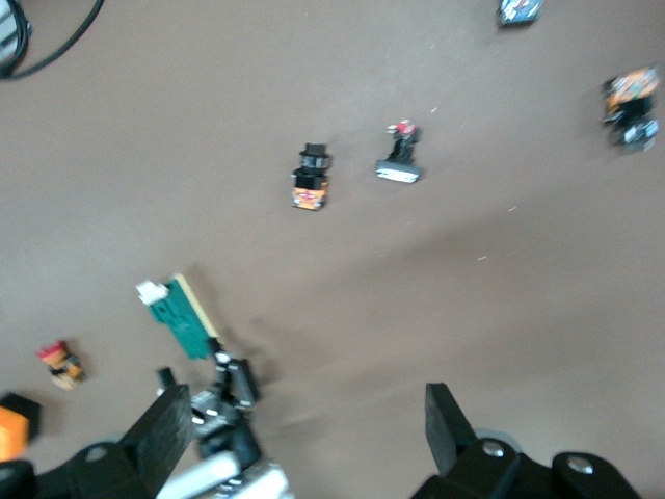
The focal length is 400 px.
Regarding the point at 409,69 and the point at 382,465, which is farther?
the point at 382,465

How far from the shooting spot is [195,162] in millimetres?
525

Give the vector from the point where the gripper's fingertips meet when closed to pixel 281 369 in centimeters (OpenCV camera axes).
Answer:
(-6.9, 11.5, 42.8)

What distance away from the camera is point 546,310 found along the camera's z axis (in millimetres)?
492

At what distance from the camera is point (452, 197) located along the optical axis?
18.71 inches

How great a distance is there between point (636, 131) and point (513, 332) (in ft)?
0.850

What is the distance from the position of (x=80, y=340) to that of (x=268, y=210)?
40.3 centimetres

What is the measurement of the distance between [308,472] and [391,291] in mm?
344

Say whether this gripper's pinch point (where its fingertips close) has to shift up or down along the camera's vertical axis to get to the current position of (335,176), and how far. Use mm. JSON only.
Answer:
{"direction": "up", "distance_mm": 152}

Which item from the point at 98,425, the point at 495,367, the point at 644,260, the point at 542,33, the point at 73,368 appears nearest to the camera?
the point at 542,33

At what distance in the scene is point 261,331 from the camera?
0.578m

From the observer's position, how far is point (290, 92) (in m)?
0.477

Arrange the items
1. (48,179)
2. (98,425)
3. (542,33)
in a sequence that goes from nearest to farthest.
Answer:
(542,33)
(48,179)
(98,425)

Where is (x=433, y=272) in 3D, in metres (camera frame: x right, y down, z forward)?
(0.124, 0.027, 0.506)

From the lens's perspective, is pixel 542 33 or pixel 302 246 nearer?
pixel 542 33

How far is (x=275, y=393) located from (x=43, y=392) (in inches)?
17.29

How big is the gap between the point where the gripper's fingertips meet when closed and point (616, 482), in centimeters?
10.5

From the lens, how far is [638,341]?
481mm

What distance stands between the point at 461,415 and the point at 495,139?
394 mm

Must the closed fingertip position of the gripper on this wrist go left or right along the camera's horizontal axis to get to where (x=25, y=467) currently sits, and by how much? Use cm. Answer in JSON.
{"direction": "left", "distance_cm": 6.7}

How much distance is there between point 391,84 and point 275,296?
309 millimetres

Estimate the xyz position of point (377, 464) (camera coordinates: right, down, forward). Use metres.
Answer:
(0.065, 0.324, 0.609)

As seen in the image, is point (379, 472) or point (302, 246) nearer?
point (302, 246)

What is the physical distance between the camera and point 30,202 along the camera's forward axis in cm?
59.0

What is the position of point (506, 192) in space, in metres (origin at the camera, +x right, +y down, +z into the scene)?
(0.198, -0.067, 0.462)

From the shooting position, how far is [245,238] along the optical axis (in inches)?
21.33

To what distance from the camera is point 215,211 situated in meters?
0.539
